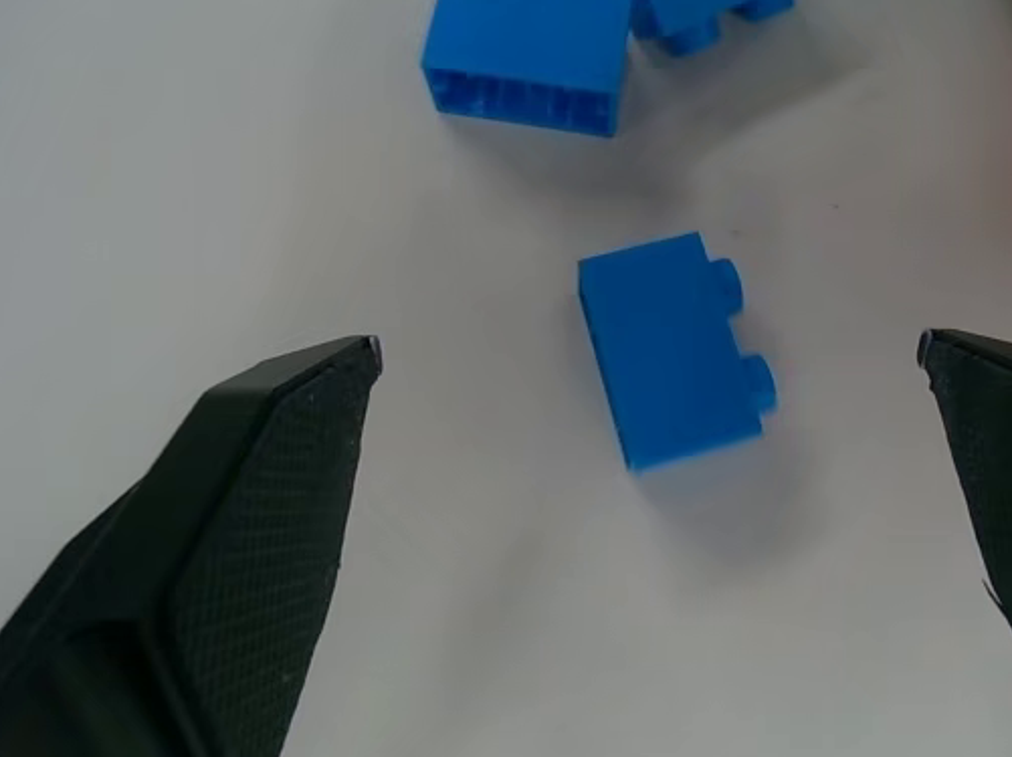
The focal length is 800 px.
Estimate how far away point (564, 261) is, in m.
0.140
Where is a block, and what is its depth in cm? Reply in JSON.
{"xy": [683, 394], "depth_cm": 11.9}
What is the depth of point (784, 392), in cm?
13.1
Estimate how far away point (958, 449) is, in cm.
9.4
